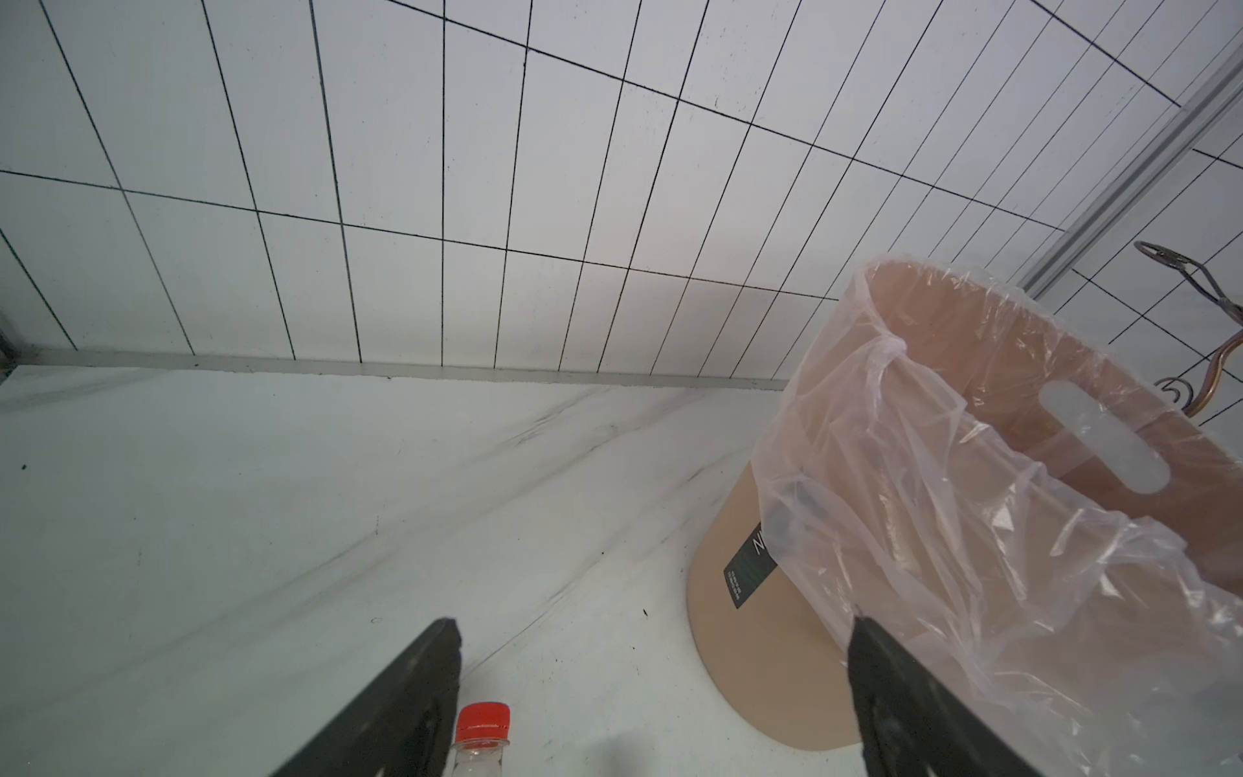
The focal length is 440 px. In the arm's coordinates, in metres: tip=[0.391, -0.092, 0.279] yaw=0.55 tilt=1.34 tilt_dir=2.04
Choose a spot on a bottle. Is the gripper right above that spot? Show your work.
Bottle: at (481, 740)
Spot straight below the gripper: below the picture
Offset right in the picture ≈ -0.018 m
Offset up in the picture ≈ 0.025 m
Picture right, in the arm's axes = (cos(yaw), sin(yaw)) = (cos(0.55), sin(0.55)) = (0.853, 0.523)
Picture up, in the arm's axes = (-sin(yaw), cos(yaw)) = (-0.523, 0.853)
Move = offset right × picture right + offset up × picture up = -0.018 × (0.853, 0.523) + 0.025 × (-0.523, 0.853) = (-0.028, 0.012) m
Target = tip + move = (0.391, -0.092) + (-0.028, 0.012) = (0.363, -0.080) m
Distance to move = √((-0.028)² + 0.012²) = 0.030 m
Lined up (within 0.02 m)? 0.030 ≥ 0.02, so no
